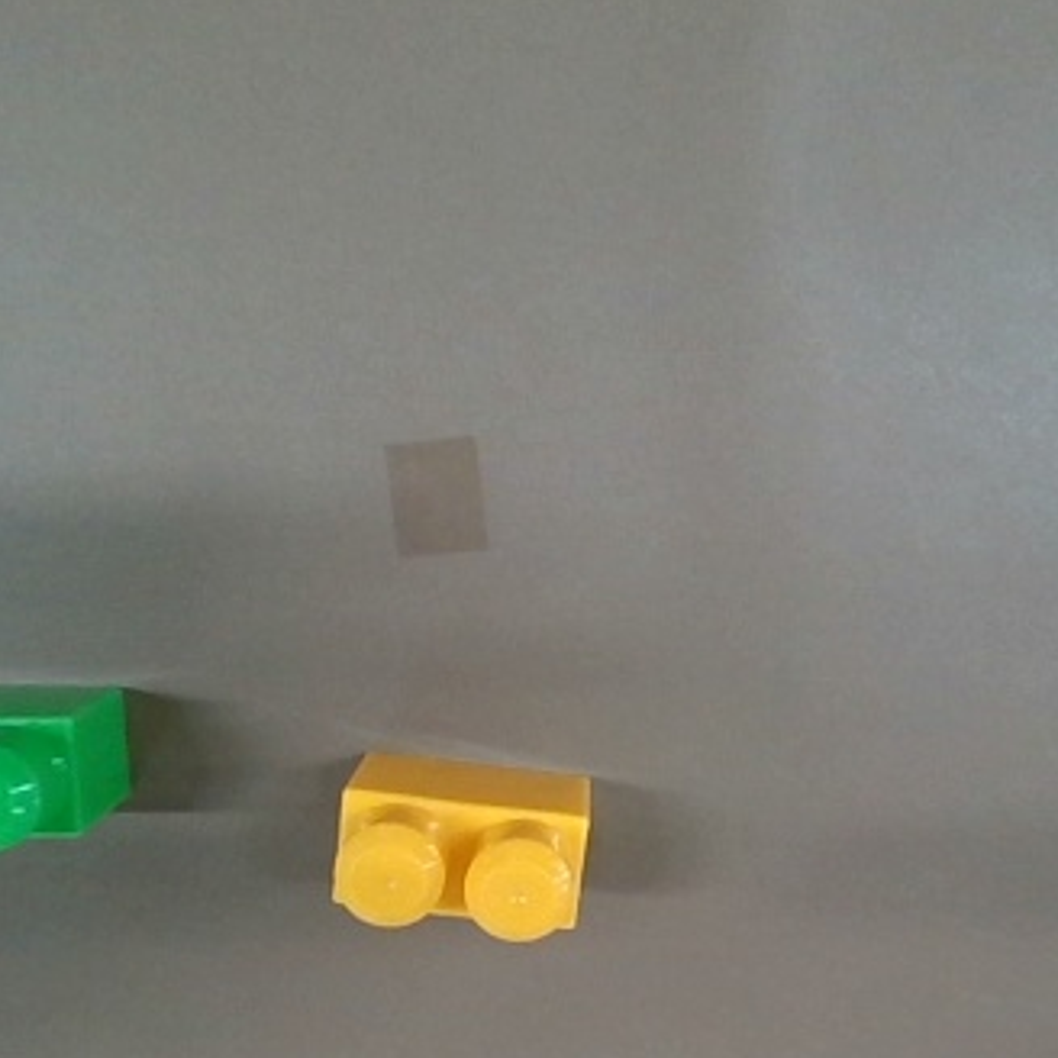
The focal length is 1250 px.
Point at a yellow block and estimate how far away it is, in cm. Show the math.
Location: (462, 840)
Opposite edges: (338, 833), (582, 862)
Span in the image = √((582 - 338)² + (862 - 833)²) = 246 px
Physical span ≈ 6.0 cm
Distance from the camera = focal length × physical span / span in the image = 1250 × 6.0 / 246 = 30.5 cm
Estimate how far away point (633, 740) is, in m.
0.350
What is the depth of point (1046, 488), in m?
0.342
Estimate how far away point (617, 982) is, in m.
0.365
